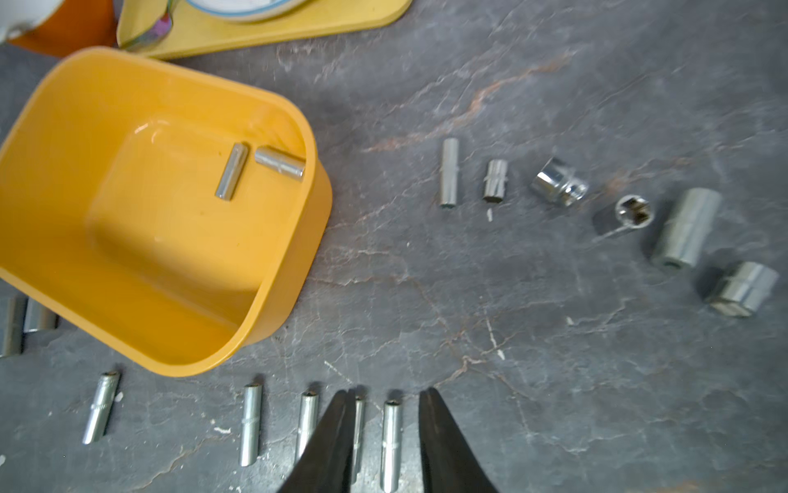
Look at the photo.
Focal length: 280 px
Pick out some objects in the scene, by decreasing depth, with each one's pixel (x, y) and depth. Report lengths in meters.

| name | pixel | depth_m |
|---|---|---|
| metal spoon | [162, 26] | 0.286 |
| yellow tray | [193, 32] | 0.280 |
| yellow plastic bin | [112, 220] | 0.250 |
| silver metal socket | [235, 164] | 0.231 |
| silver metal socket | [289, 166] | 0.218 |
| silver metal socket | [100, 407] | 0.213 |
| silver metal socket | [449, 167] | 0.200 |
| silver metal socket | [251, 420] | 0.192 |
| silver metal socket | [495, 178] | 0.191 |
| silver metal socket | [308, 421] | 0.185 |
| silver metal socket | [392, 430] | 0.179 |
| silver metal socket | [557, 182] | 0.176 |
| silver metal socket | [631, 213] | 0.170 |
| silver metal socket | [679, 246] | 0.163 |

